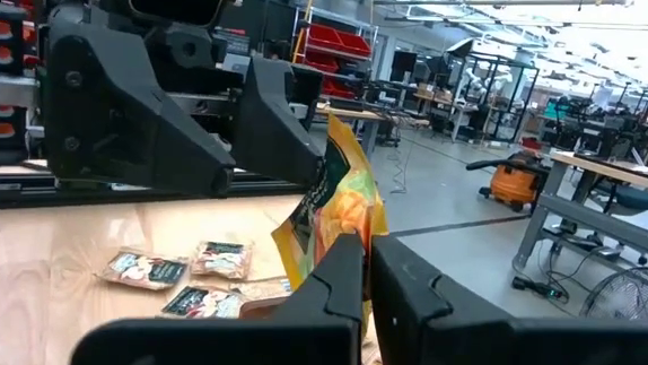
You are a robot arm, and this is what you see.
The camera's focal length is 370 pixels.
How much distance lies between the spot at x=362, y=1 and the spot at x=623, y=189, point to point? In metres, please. approximately 3.960 metres
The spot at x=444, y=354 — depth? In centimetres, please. approximately 5.1 centimetres
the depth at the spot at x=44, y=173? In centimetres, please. approximately 50.8 centimetres
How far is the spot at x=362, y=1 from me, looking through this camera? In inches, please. approximately 201.7 inches
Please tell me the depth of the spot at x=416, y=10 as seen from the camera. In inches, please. approximately 203.7 inches
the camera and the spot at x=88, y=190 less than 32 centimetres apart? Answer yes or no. no
